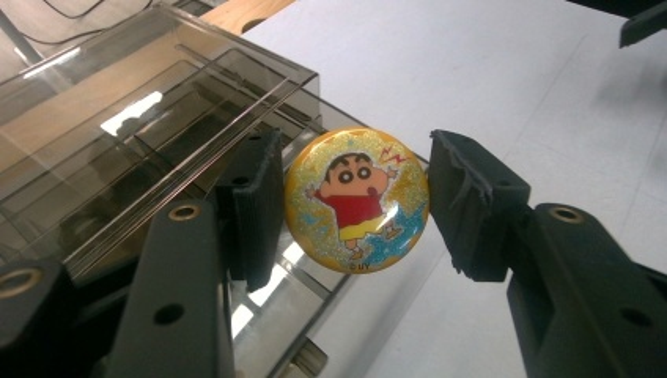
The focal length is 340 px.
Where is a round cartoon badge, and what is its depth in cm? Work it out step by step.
Position in the image: (354, 185)
Endpoints: (356, 128), (356, 273)
Apparent size = 273 - 128 = 145 px
Actual size: about 4.0 cm
Distance = focal length * actual size / apparent size = 340 * 4.0 / 145 = 9.4 cm
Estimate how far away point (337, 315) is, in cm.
21.1
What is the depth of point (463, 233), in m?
0.084
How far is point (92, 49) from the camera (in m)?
0.217
